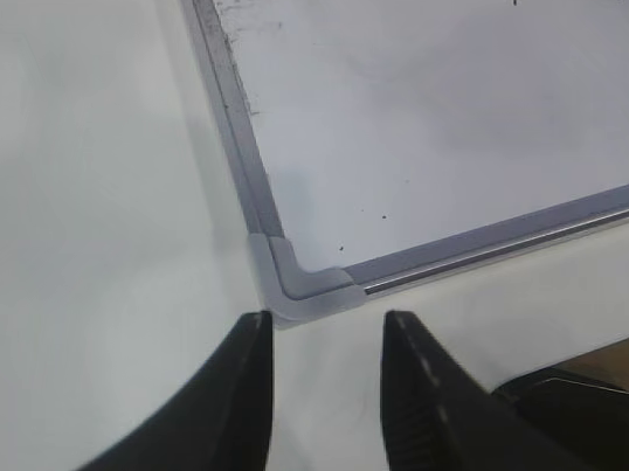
Prompt: Can you tell how far the point at column 559, row 101 is from the camera, in cm?
Response: About 31.7 centimetres from the camera.

Prompt: Can you tell how far the board at column 412, row 117 is from the camera, in cm?
Response: About 31.1 centimetres from the camera.

Prompt: Can you tell how far the point at column 247, row 324 is from the camera, in cm?
Response: About 11.0 centimetres from the camera.

Prompt: Can you tell how far the point at column 506, row 201 is from the camera, in cm?
Response: About 30.0 centimetres from the camera.

Prompt: Can you tell how far the point at column 588, row 231 is from the camera, in cm?
Response: About 29.8 centimetres from the camera.

Prompt: Can you tell how far the point at column 482, row 292 is from the camera, in cm?
Response: About 29.0 centimetres from the camera.

Prompt: How far back from the lens is the point at column 101, row 202, in cm?
Response: It's roughly 29.5 centimetres from the lens.

Prompt: What is the distance between the camera and the point at column 309, row 276, in cm?
Response: I'd say 28.2 centimetres.

